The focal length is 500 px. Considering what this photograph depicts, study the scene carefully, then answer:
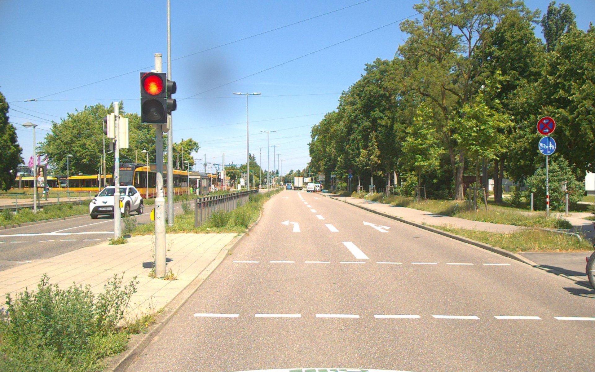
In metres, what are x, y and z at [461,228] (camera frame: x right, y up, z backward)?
(4.97, -1.36, -15.62)

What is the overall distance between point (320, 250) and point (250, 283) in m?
4.12

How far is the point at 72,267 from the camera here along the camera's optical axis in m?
8.57

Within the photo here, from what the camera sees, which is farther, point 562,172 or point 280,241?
point 562,172

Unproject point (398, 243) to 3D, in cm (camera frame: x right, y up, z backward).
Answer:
(251, -150, -1305)

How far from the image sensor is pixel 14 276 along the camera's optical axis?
7.79m

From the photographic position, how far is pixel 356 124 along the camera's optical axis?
60.2 meters

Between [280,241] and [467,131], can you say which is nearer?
[280,241]

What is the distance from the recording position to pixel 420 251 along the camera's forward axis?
1141cm

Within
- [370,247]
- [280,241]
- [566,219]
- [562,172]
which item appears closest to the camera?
[370,247]

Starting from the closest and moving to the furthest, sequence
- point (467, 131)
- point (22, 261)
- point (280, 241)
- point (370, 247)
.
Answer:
point (22, 261) → point (370, 247) → point (280, 241) → point (467, 131)

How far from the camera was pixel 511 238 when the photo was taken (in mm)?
11634

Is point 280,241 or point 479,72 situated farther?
point 479,72

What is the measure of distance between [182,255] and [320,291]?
3.88 metres

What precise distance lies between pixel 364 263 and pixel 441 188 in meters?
36.2

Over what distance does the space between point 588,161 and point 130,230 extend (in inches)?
1044

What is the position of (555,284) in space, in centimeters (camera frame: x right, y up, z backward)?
(398, -151, -785)

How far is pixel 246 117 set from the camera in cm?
4171

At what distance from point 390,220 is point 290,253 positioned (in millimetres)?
11026

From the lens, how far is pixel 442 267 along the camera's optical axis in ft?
30.7

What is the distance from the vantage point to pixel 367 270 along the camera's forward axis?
8.85 meters

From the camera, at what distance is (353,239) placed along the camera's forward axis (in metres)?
13.9

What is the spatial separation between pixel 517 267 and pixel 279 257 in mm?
4631
